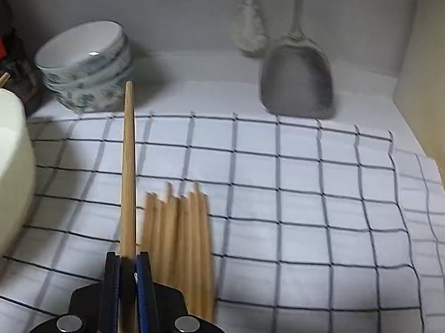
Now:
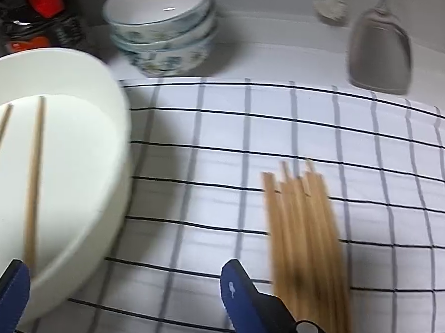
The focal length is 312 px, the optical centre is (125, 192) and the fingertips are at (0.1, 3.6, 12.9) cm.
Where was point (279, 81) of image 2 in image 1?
[180, 112]
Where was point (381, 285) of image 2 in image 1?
[258, 300]
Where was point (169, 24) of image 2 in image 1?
[78, 67]
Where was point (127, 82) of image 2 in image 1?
[53, 117]
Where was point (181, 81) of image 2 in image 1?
[96, 116]
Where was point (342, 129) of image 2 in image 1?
[238, 153]
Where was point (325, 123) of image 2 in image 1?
[220, 148]
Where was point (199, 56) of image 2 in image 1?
[112, 94]
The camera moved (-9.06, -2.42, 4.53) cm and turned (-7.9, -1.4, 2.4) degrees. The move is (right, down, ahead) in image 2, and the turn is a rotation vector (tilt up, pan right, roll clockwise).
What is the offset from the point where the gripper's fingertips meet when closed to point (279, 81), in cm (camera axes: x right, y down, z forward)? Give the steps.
Match in image 1: (180, 112)
Lens distortion: too large to triangulate
Depth ≈ 27.3 cm
Right of the camera ≈ 15.5 cm
Down from the camera ≈ -11.2 cm
From the fingertips = (right, down, depth) - fingertips = (15.5, -11.2, 27.3) - (0.1, 3.6, 12.9) = (15.4, -14.8, 14.4) cm
Would closing now pinch that exact spot? no
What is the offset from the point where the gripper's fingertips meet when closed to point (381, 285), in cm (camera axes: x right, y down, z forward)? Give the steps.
Match in image 1: (258, 300)
Lens distortion: too large to triangulate
Depth ≈ 17.3 cm
Right of the camera ≈ 20.0 cm
Down from the camera ≈ 7.3 cm
From the fingertips = (right, down, depth) - fingertips = (20.0, 7.3, 17.3) - (0.1, 3.6, 12.9) = (19.9, 3.7, 4.4) cm
Would closing now pinch that exact spot? no
